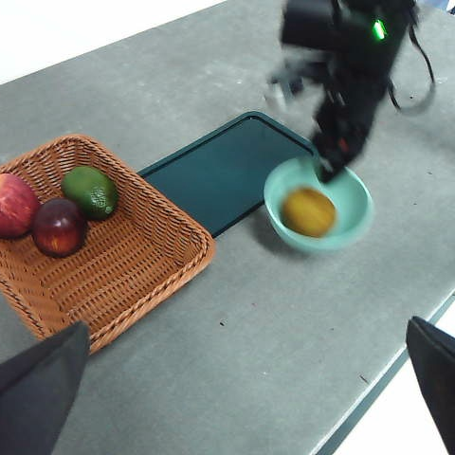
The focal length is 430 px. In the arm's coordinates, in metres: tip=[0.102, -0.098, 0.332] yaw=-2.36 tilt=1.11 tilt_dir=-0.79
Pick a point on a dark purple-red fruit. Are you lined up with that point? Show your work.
Dark purple-red fruit: at (59, 228)
Going straight down, the gripper lands: below the picture
Error right in the picture ≈ -0.217 m
Error up in the picture ≈ 0.269 m
Picture right, in the arm's axes = (cos(yaw), sin(yaw)) = (cos(-2.36), sin(-2.36)) = (-0.710, -0.704)
Picture up, in the arm's axes = (-sin(yaw), cos(yaw)) = (0.704, -0.710)
Move = error right × picture right + error up × picture up = -0.217 × (-0.710, -0.704) + 0.269 × (0.704, -0.710) = (0.343, -0.038) m
Goal = tip + move = (0.102, -0.098) + (0.343, -0.038) = (0.445, -0.136) m
Length of the move = √(0.343² + (-0.038)²) = 0.345 m
Lined up (within 0.02 m)? 0.345 ≥ 0.02, so no
